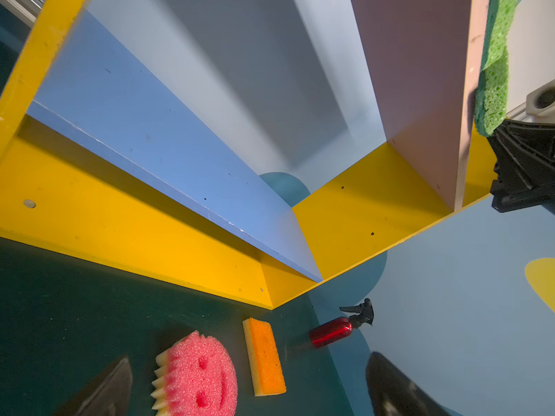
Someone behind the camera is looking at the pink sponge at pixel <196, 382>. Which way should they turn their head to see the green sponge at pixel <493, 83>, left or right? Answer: right
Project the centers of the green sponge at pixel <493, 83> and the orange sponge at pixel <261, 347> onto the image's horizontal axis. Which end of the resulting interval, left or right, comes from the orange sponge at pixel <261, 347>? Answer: left
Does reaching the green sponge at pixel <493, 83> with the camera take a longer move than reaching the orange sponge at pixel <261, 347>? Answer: no
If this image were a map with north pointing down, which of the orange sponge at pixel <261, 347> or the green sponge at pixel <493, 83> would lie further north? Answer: the orange sponge
